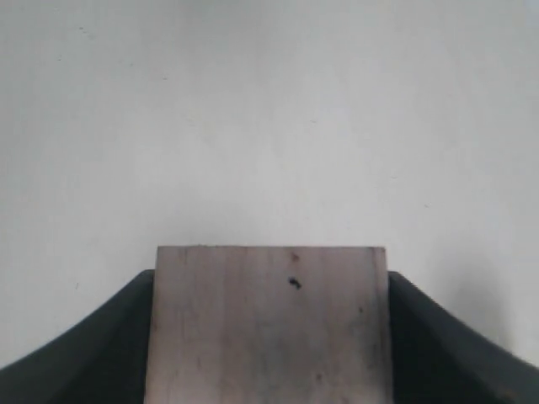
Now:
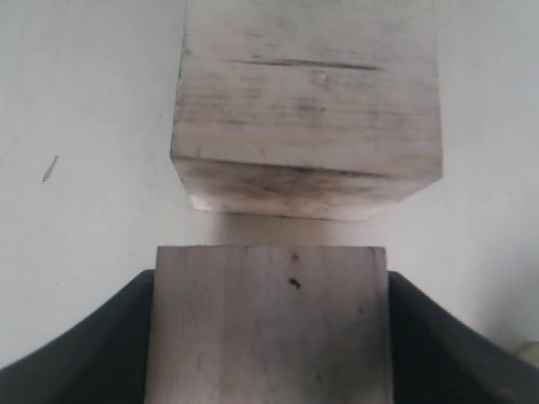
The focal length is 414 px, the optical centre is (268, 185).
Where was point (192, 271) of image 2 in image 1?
moved
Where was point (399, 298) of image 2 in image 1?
on the gripper
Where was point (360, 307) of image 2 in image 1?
moved
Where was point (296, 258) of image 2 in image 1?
moved
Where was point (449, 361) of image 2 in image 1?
on the gripper
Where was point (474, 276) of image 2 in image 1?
out of view
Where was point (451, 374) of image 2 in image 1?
on the gripper
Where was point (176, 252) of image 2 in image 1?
moved
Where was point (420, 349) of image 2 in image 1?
on the gripper
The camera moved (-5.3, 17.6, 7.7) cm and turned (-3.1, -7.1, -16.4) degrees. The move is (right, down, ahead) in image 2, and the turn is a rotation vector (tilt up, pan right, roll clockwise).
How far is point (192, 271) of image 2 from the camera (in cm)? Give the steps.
Same point in image 1: it moved, so can't triangulate
Estimated depth ≈ 10.2 cm
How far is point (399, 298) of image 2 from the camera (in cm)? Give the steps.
Same point in image 1: it moves with the camera, so can't triangulate
Estimated depth ≈ 9.8 cm
